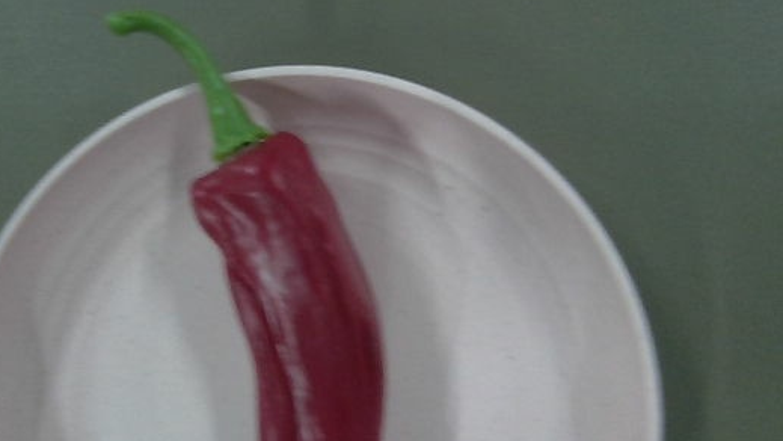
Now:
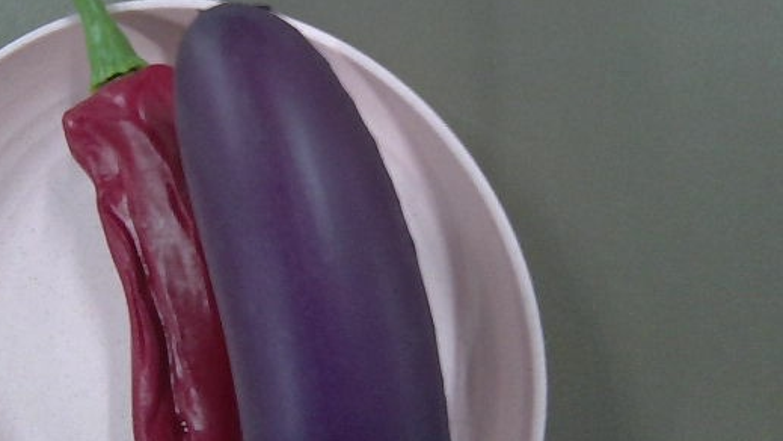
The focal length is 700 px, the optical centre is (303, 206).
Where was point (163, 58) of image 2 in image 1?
[274, 124]
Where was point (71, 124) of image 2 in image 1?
[200, 194]
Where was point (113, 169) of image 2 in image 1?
[246, 238]
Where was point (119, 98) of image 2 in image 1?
[252, 168]
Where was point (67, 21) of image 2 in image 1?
[182, 92]
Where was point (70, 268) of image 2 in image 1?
[169, 330]
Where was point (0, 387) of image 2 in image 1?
out of view
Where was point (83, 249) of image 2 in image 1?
[182, 311]
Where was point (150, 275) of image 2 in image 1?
[284, 342]
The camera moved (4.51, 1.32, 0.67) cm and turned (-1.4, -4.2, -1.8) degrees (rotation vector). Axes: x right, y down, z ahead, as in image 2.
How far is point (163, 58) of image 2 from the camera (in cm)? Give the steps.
In image 1: (274, 124)
Lens distortion: small
Corrected for the turn = (274, 124) rotated by (1.4, 4.2, 1.8) degrees = (328, 107)
Shift in x = 328 − 163 = 165 px
Pixels from centre = 328 − 303 = 25 px
Depth = (focal length × move right − pixels from centre × move ahead) / shift = (700 × 4.51 − 25 × 0.67) / 165 = (3157 − 16.75) / 165 = 3140.25 / 165 = 19.0 cm
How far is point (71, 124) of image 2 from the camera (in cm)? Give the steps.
In image 1: (200, 194)
Lens distortion: small
Corrected for the turn = (200, 194) rotated by (1.4, 4.2, 1.8) degrees = (253, 175)
Shift in x = 253 − 71 = 182 px
Pixels from centre = 253 − 303 = -50 px
Depth = (focal length × move right − pixels from centre × move ahead) / shift = (700 × 4.51 − (-50) × 0.67) / 182 = (3157 − (-33.5)) / 182 = 3190.5 / 182 = 17.5 cm
